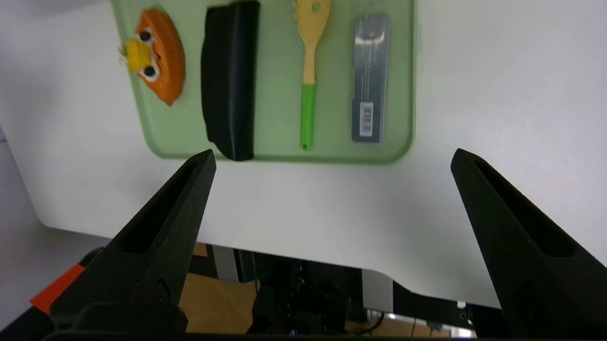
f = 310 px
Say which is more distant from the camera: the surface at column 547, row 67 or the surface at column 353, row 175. the surface at column 353, row 175
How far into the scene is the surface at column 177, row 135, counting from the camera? 44.5 centimeters
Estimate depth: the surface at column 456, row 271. 34.4 centimeters
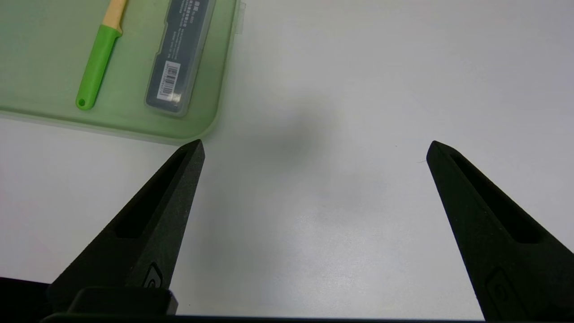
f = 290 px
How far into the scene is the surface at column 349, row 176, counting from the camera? 27.0 centimeters
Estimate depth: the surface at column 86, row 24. 26.7 centimeters
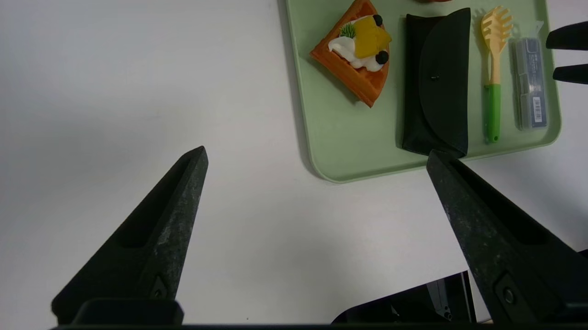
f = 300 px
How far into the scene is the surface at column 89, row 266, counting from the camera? 6.9 centimeters
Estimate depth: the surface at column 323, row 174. 31.2 centimeters
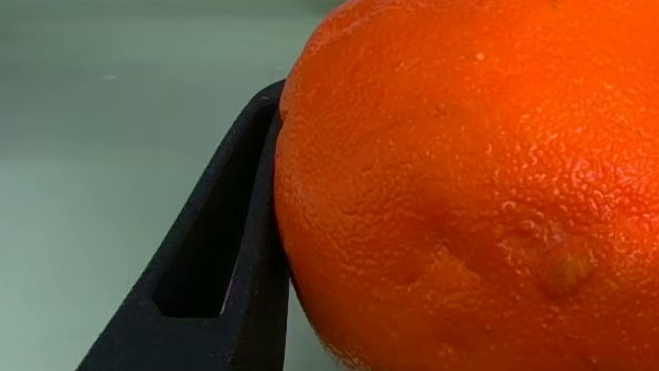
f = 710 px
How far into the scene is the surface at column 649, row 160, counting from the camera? 7.2 centimeters
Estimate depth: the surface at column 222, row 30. 17.1 centimeters
